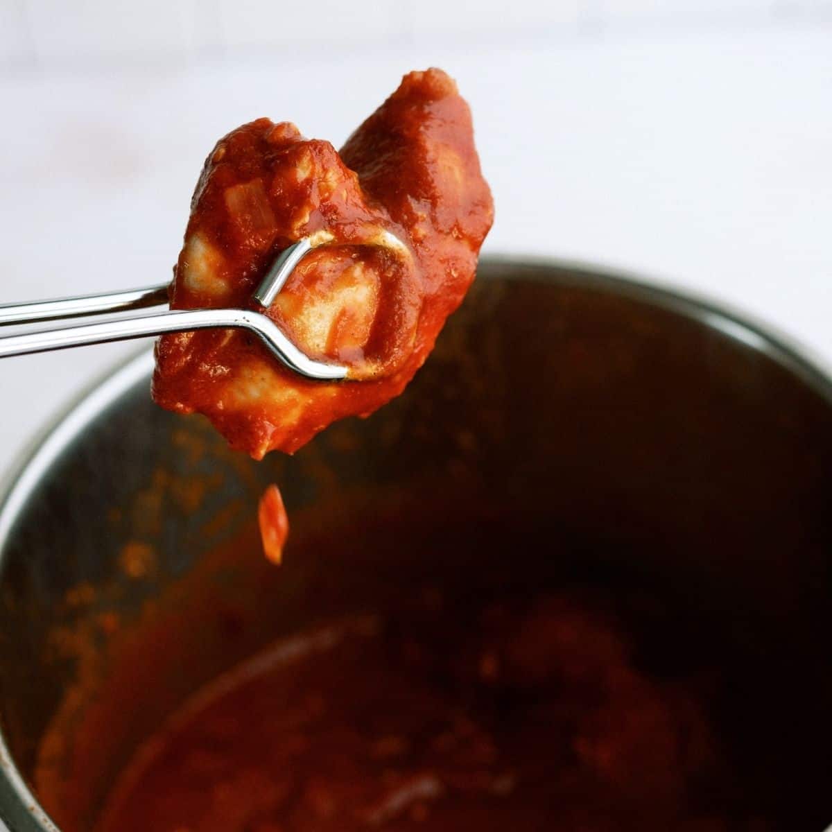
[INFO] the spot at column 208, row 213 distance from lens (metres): 0.397
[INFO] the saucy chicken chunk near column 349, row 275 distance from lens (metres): 0.408
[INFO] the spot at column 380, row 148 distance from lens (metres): 0.426
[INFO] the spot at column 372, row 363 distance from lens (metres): 0.412
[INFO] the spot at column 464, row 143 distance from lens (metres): 0.426
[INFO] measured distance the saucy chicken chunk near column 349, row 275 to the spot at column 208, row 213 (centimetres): 3.5
